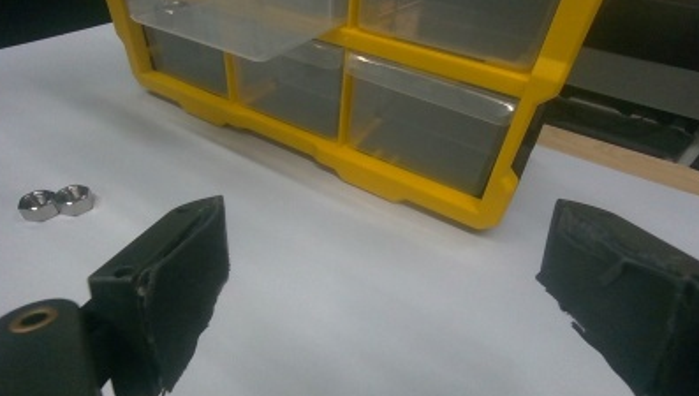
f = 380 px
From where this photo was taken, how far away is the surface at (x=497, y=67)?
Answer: 22.3 centimetres
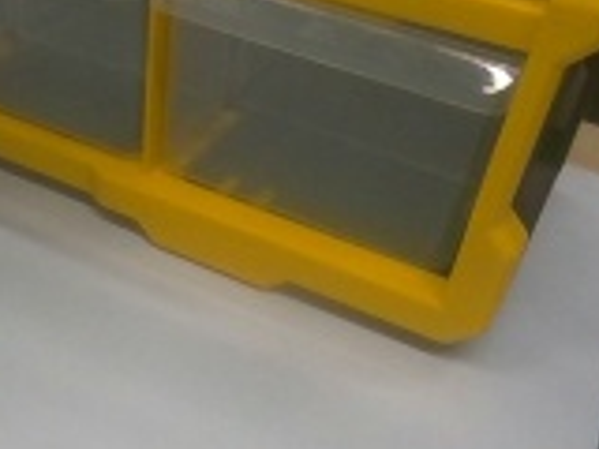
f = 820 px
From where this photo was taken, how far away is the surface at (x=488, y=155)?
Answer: 25.5 centimetres
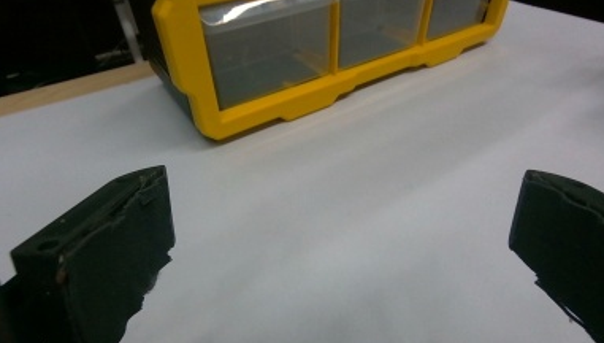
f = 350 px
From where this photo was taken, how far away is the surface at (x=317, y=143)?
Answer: 28.9 centimetres
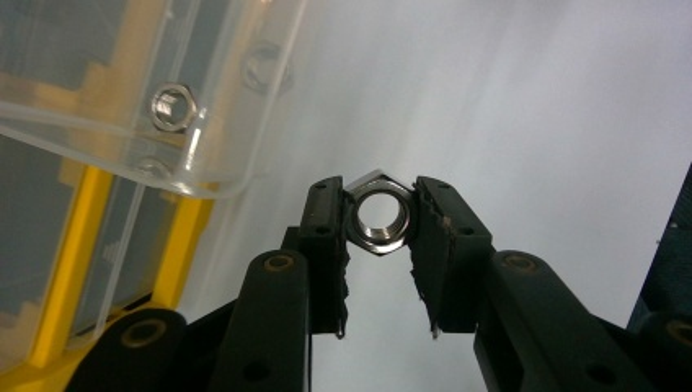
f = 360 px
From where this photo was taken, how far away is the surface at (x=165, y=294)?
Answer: 26.8 centimetres
